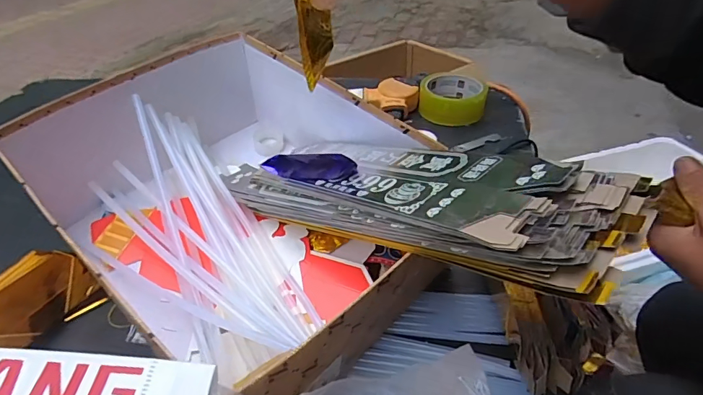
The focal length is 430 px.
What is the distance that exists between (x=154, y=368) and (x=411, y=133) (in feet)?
0.83

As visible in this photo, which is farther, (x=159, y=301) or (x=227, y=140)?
(x=227, y=140)

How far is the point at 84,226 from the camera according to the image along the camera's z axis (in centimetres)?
41.1

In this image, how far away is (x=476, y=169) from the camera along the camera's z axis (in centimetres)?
27.8

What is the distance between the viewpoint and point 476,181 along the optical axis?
26.7cm

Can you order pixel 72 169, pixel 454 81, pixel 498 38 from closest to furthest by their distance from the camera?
pixel 72 169, pixel 454 81, pixel 498 38

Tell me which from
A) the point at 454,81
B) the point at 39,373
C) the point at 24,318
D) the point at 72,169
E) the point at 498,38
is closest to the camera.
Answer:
the point at 39,373

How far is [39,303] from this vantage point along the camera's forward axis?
372 millimetres

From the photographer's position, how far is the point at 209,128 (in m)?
0.50

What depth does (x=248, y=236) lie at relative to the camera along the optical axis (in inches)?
15.22

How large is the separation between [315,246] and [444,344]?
0.14 meters

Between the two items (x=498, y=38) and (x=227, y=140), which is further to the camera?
(x=498, y=38)

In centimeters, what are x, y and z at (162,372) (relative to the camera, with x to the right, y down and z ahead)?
(-8.6, 7.9, 19.5)

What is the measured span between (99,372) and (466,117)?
523mm

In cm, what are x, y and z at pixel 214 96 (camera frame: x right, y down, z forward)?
(-15.4, -11.3, 48.0)

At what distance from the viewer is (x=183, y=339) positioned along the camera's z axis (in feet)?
1.13

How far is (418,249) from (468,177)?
0.06m

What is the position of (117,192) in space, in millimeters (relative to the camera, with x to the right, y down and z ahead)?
(-238, -5, 437)

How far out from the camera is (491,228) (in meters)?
0.22

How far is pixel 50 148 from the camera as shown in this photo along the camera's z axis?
16.75 inches

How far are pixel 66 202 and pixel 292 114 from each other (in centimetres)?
24.2

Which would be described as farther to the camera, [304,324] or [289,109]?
[289,109]

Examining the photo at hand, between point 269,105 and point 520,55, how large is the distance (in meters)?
1.75
